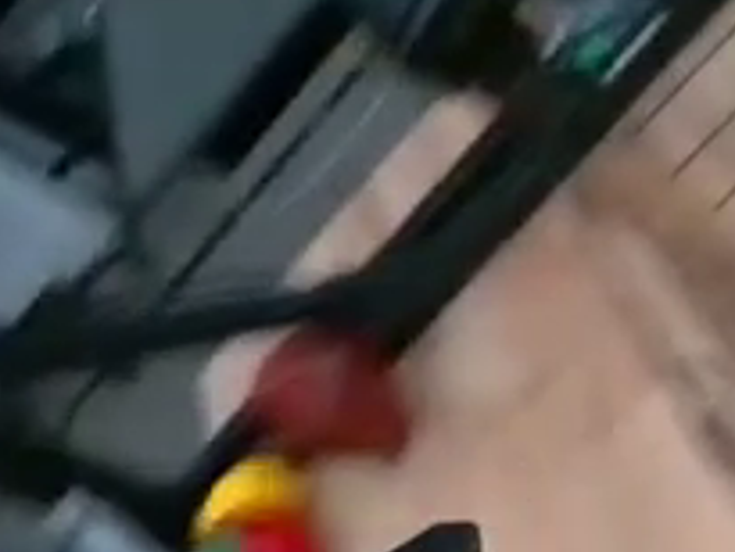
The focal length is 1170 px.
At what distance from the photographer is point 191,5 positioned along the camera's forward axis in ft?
3.943

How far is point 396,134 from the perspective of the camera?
0.897 metres

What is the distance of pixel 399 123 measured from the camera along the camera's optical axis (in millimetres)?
896

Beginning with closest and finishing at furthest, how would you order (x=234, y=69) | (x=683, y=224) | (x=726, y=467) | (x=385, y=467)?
1. (x=726, y=467)
2. (x=683, y=224)
3. (x=385, y=467)
4. (x=234, y=69)

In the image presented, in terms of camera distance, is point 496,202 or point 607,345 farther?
point 496,202

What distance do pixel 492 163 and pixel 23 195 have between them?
2.989m

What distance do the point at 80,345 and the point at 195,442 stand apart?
20.5 centimetres

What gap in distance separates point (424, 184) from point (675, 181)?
9.63 inches

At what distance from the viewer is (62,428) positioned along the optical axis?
78.4 cm

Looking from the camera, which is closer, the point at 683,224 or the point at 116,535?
the point at 683,224

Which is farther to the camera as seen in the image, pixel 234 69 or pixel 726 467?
pixel 234 69

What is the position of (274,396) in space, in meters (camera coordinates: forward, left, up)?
(0.691, 0.048, -0.069)

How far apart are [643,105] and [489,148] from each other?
0.112m

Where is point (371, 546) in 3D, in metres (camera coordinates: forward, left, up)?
(0.686, -0.003, -0.156)

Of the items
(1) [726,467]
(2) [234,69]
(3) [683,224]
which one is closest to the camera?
(1) [726,467]

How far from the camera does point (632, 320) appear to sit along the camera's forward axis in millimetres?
595

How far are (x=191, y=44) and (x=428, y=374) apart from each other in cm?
53.9

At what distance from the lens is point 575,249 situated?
2.177ft

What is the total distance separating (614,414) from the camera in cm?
57.2

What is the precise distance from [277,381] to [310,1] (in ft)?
1.374

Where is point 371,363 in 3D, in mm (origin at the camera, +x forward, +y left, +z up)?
(701, -5, -52)

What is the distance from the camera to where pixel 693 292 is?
1.862 ft

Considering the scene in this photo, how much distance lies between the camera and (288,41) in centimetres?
101.3
